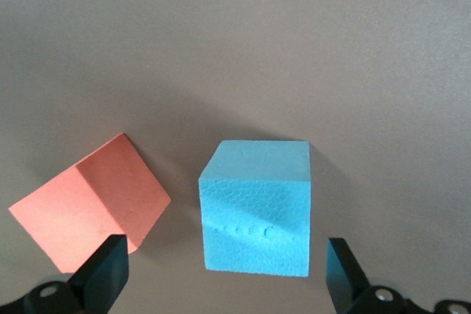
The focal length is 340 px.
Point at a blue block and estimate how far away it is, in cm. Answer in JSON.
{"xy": [255, 182], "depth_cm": 17.5}
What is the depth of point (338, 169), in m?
0.228
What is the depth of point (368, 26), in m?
0.200
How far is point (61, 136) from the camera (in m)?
0.253
